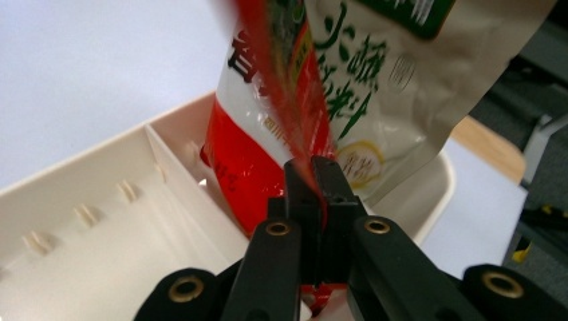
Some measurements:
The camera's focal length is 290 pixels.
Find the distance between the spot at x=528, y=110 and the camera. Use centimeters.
The depth is 145 cm.
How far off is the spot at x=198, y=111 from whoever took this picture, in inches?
Roughly 7 in.
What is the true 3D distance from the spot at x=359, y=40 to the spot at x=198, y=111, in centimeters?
Just about 11 cm.
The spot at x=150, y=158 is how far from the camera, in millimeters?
Approximately 182 mm.
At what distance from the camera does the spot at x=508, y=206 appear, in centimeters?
About 25 cm.
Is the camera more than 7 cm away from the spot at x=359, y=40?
yes
